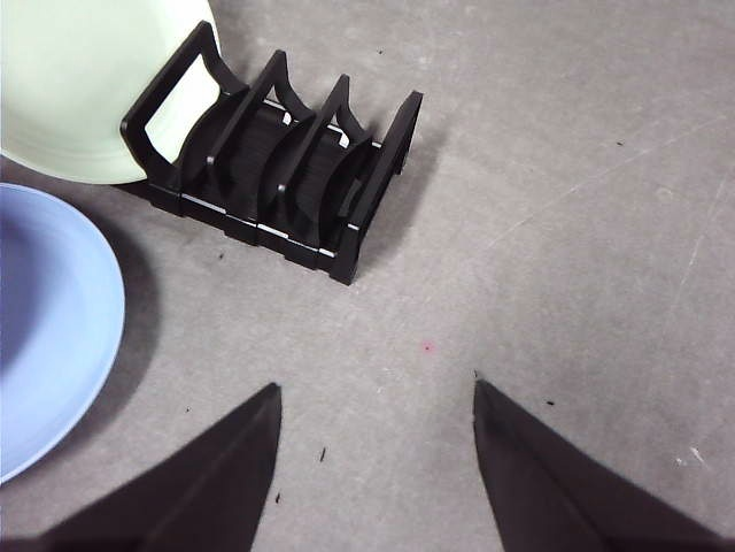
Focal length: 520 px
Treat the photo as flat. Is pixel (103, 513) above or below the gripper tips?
below

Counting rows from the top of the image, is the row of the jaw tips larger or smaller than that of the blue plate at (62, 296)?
larger

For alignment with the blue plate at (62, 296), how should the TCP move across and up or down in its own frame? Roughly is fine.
0.20 metres to the left, 0.06 metres down

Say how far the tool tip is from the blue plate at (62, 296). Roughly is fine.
0.30 metres

